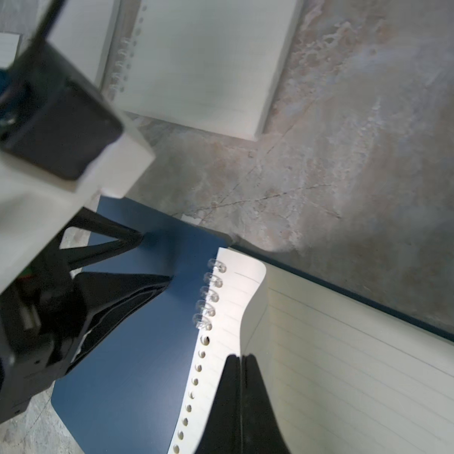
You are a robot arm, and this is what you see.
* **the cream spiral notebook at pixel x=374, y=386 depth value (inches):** 5.3
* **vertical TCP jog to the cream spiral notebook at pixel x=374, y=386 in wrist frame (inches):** 1.7 down
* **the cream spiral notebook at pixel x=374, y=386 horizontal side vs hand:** right
